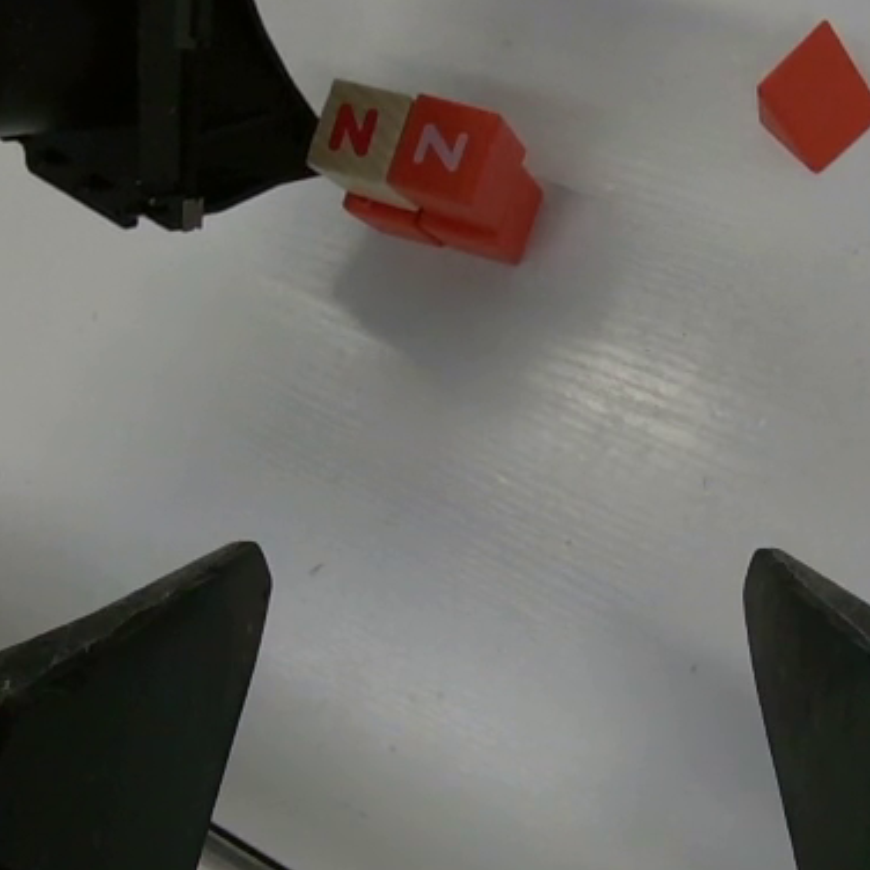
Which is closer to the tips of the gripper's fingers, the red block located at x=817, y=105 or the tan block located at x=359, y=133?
The tan block
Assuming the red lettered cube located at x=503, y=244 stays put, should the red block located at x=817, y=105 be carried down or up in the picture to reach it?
Down
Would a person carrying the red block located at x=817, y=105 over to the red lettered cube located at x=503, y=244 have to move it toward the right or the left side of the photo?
Left
